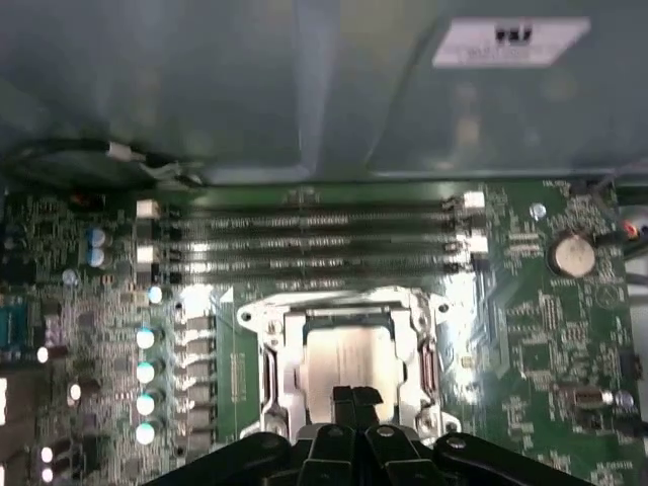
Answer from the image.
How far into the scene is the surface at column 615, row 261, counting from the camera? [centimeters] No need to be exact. 20 centimeters
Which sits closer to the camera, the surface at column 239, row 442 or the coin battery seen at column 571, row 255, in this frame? The surface at column 239, row 442
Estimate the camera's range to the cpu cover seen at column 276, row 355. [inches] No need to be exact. 7 inches
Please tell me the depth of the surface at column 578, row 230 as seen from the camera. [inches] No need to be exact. 8 inches
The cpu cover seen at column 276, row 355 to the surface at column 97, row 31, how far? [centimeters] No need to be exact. 14 centimeters
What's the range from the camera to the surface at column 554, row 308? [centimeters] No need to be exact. 20 centimeters
